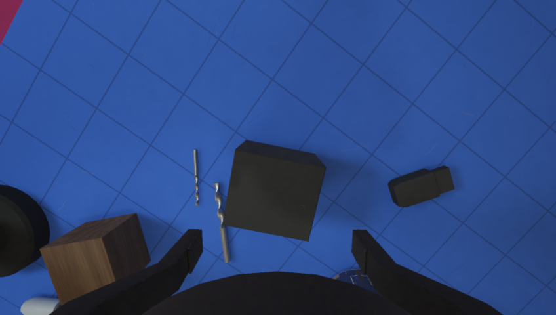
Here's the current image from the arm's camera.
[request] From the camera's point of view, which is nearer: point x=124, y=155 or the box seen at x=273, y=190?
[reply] box seen at x=273, y=190
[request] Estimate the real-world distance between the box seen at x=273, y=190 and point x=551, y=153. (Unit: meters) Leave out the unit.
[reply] 0.271
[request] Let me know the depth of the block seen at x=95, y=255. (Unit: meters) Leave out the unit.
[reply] 0.215
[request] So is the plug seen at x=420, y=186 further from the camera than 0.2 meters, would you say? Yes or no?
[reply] Yes
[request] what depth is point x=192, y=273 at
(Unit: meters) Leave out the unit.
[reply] 0.276
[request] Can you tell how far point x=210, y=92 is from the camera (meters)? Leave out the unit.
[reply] 0.243
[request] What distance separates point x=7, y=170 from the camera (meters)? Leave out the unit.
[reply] 0.258
